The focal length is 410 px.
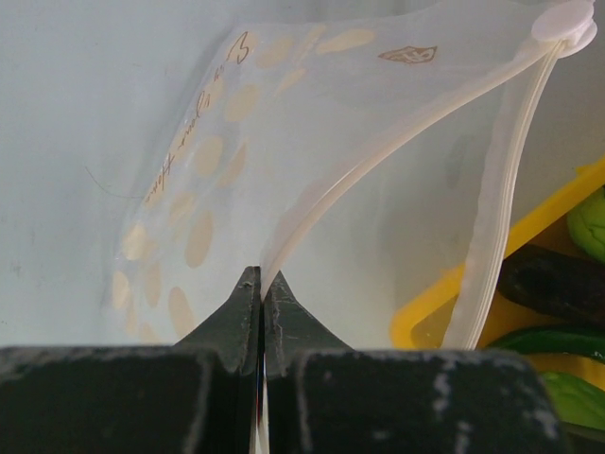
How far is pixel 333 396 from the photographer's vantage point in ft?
0.106

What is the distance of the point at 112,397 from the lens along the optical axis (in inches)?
1.21

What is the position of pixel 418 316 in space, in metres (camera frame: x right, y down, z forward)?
(0.072, 0.056, 0.260)

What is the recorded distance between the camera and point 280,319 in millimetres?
96

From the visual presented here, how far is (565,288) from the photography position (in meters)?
0.279

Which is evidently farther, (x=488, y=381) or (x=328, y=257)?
(x=328, y=257)

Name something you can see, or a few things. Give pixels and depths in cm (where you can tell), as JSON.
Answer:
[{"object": "zip-top bag", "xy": [242, 151], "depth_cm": 32.8}, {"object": "zipper", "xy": [495, 208]}]

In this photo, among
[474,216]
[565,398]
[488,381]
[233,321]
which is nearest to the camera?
[488,381]

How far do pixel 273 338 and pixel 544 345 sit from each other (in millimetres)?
282

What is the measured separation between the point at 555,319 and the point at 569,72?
0.622ft

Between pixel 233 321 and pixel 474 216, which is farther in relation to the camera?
pixel 474 216

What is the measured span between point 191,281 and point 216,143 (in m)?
0.114

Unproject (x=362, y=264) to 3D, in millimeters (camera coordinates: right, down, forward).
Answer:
(46, 29, 324)

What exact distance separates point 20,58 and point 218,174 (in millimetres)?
216

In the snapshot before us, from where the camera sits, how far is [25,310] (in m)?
0.327

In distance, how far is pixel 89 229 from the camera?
0.331 meters

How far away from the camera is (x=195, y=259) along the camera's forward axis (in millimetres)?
320

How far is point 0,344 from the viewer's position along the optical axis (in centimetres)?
32.6
